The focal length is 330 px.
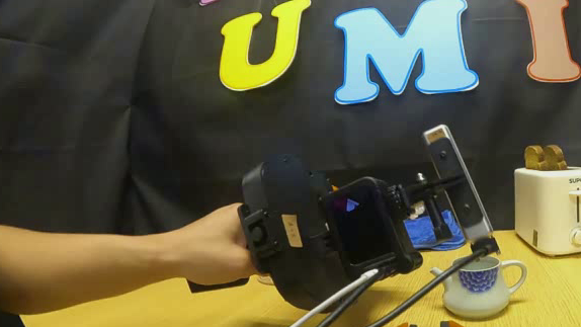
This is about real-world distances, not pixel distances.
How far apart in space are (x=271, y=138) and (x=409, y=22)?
49.4cm

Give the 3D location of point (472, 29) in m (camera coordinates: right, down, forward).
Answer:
(0.406, -0.390, 0.641)

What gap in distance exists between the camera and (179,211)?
1.009m

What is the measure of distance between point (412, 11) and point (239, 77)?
0.518 meters

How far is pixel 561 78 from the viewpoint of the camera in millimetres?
536

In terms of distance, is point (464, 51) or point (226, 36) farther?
point (226, 36)

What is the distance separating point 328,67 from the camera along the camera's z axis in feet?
2.647

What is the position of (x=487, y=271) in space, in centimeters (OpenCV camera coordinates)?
(19.9, 13.2, 27.4)

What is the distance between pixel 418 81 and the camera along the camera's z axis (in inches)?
27.44

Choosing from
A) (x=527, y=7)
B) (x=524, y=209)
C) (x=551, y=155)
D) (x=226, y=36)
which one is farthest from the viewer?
(x=226, y=36)

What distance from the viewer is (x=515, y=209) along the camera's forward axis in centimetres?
54.0

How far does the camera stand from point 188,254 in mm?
240

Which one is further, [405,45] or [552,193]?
[405,45]

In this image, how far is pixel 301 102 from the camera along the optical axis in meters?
0.838

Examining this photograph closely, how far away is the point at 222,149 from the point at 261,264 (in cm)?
76.7

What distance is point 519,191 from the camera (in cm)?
51.0

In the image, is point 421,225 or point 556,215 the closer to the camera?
point 556,215

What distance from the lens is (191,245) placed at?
0.797 feet

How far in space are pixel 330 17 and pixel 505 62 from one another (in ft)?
1.609

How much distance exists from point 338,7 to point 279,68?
25.3cm

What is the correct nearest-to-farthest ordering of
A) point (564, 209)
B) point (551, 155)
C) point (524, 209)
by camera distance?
1. point (564, 209)
2. point (551, 155)
3. point (524, 209)

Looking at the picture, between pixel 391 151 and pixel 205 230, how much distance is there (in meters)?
0.574

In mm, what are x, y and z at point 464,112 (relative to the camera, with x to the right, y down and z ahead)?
(384, -139, 647)
